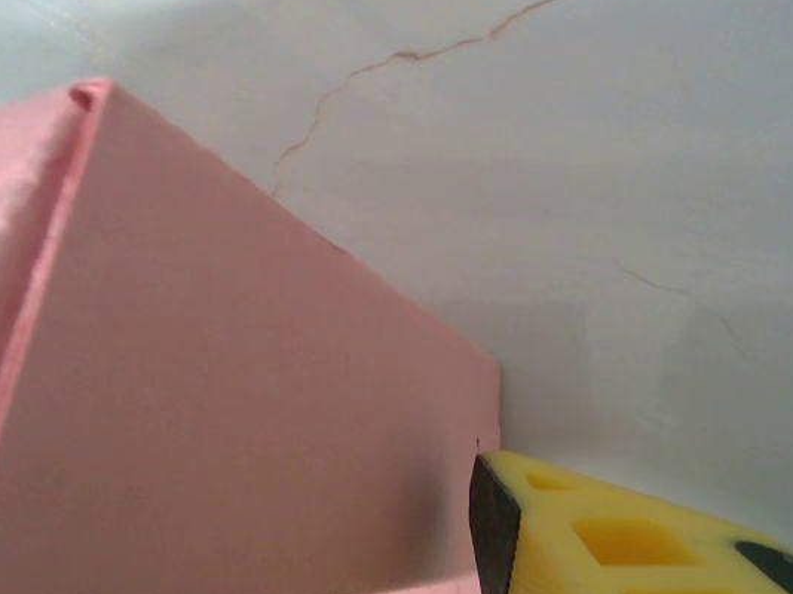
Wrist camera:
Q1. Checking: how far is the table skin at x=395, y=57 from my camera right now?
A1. roughly 6.0 inches

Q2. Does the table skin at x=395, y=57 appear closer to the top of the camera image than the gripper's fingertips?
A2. yes

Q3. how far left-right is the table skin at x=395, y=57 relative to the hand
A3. right by 0.4 inches

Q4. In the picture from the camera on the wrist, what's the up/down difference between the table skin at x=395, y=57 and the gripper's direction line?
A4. up by 2.1 inches

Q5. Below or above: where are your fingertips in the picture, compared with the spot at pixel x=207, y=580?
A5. above

